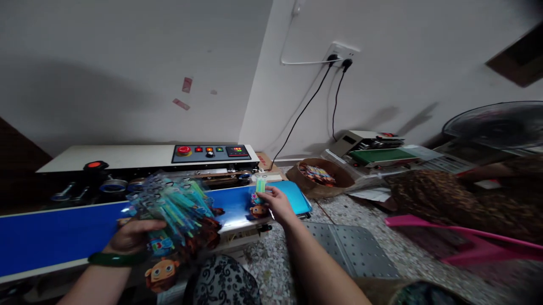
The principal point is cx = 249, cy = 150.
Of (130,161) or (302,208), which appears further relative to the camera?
(302,208)

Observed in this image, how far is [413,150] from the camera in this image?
1073 millimetres

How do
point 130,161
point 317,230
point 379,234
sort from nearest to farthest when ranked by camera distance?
point 130,161
point 317,230
point 379,234

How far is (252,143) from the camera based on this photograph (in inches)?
36.29

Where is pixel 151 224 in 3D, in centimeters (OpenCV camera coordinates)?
(-14.2, 14.2, 19.4)

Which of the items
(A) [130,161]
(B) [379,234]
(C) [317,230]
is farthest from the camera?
(B) [379,234]

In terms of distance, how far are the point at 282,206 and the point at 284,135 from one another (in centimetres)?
72.5

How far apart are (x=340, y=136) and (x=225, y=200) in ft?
3.563

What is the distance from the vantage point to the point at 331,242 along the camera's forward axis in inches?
25.67

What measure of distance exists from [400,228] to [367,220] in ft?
0.715

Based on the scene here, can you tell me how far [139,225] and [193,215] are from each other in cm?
7.3

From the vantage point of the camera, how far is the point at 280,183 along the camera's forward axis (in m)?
0.534

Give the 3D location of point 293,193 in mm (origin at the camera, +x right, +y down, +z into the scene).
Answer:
(160, 200, 483)

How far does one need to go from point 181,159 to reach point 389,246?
1356 millimetres

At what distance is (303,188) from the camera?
3.096 ft

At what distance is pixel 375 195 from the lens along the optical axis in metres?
1.019

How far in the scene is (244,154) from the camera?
1.617 ft

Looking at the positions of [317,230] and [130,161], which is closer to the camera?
[130,161]

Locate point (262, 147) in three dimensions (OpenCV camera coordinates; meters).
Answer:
(0.102, -0.038, 0.981)

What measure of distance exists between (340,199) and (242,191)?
3.390 ft

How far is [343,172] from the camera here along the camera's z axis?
3.371ft

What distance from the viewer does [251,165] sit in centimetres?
49.7
